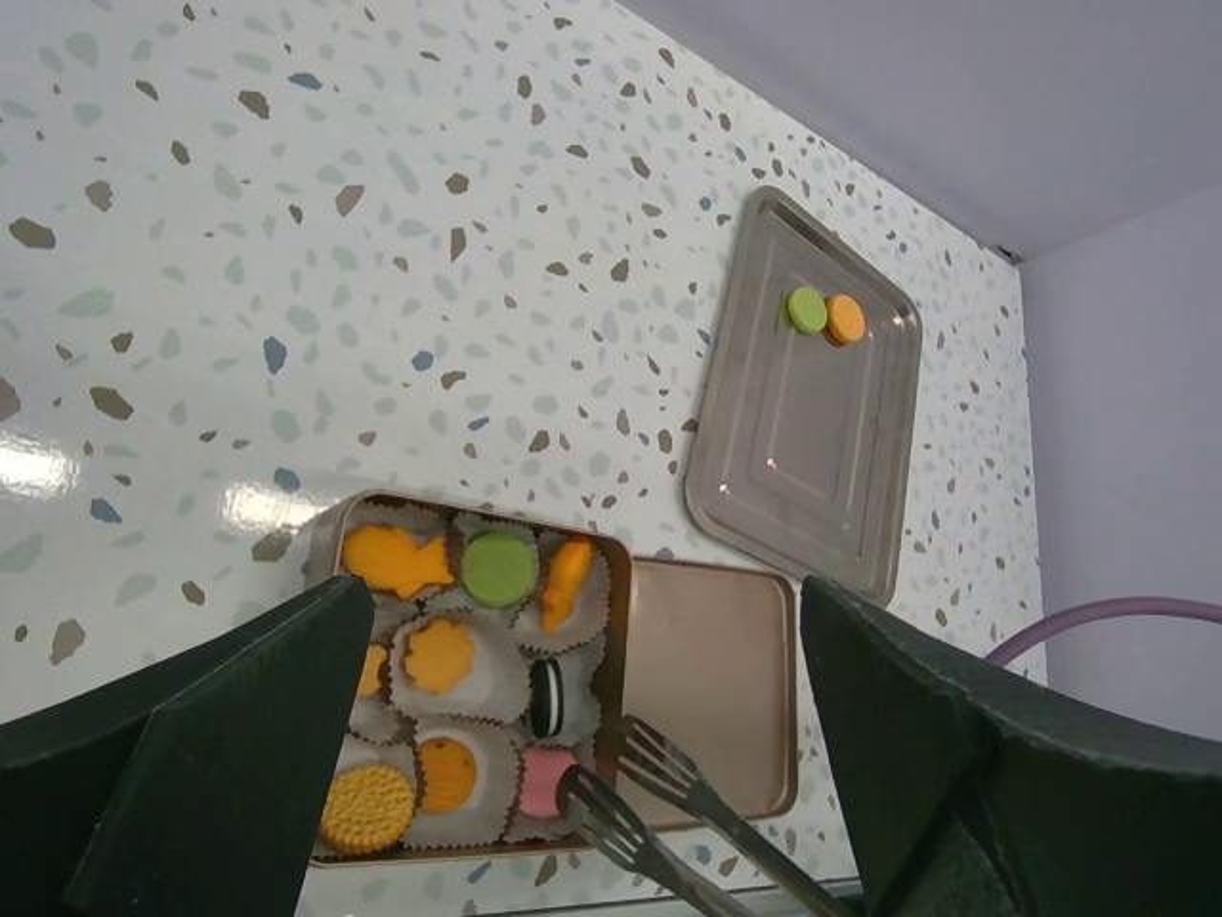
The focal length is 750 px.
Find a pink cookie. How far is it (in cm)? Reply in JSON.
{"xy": [545, 763], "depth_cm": 44.9}
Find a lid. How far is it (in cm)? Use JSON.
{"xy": [804, 438], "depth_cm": 67.2}
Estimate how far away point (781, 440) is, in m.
0.654
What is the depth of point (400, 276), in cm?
47.8
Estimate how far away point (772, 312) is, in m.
0.678
